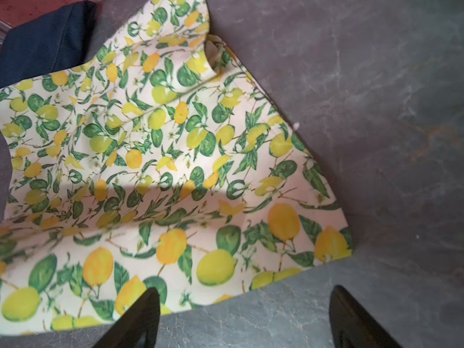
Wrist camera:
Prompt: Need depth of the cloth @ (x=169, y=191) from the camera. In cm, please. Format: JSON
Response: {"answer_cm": 23.1}

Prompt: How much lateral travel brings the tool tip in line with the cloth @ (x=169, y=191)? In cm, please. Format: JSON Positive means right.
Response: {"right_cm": -6.9}

